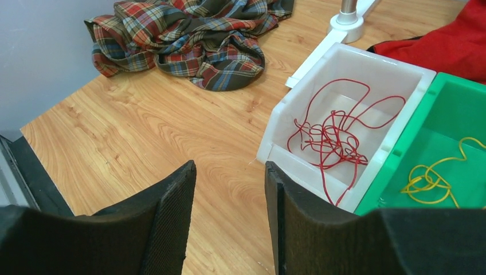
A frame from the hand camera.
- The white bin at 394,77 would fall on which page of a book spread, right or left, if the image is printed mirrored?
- left
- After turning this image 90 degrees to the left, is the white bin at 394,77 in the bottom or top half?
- top
